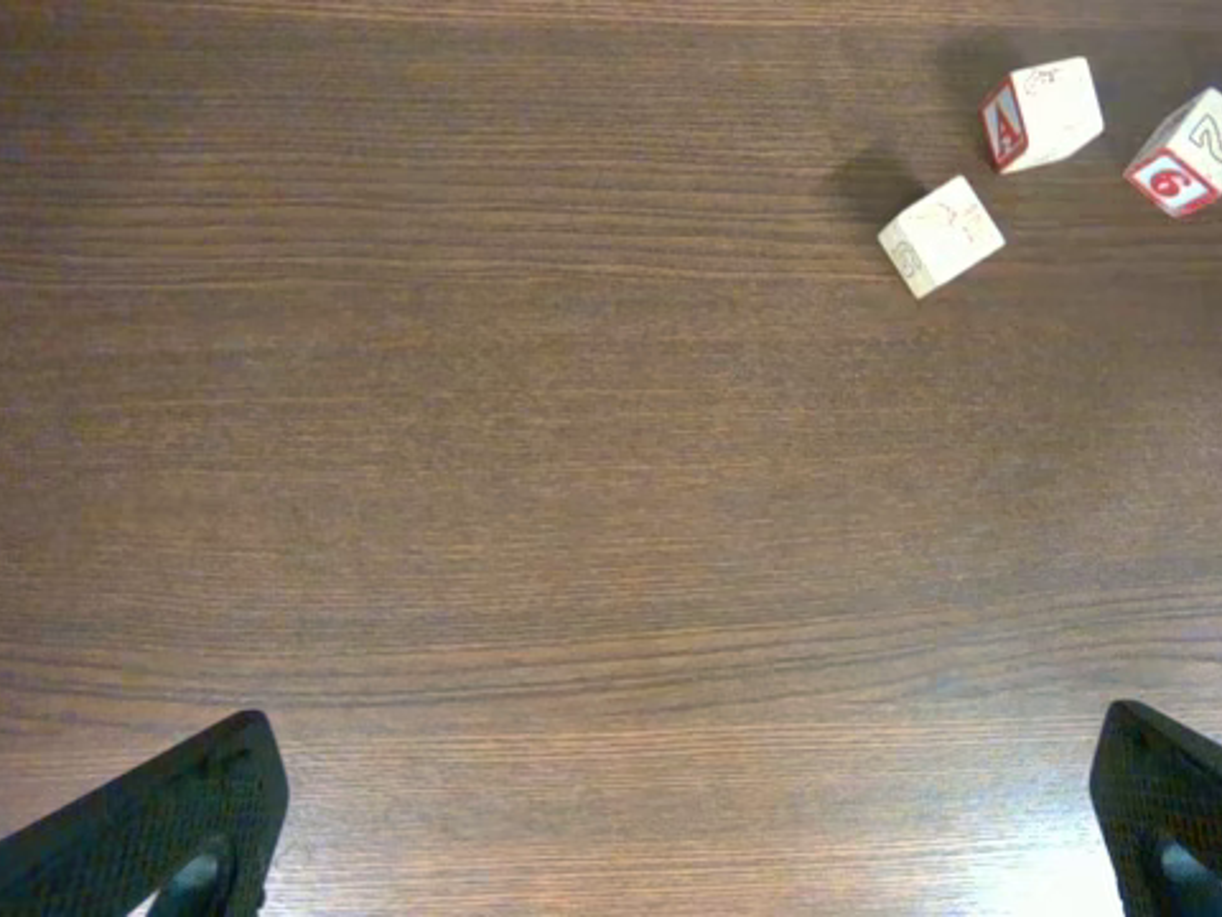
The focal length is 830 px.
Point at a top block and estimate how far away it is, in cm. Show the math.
Location: (1039, 113)
Opposite edges: (1029, 67), (1052, 161)
Span in pixels = sqrt((1052 - 1029)^2 + (161 - 67)^2) = 97 px
Physical span ≈ 3.6 cm
Depth = focal length * physical span / span in pixels = 830 * 3.6 / 97 = 30.8 cm
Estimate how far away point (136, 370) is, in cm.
31.6
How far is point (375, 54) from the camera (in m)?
0.326
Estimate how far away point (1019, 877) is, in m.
0.331
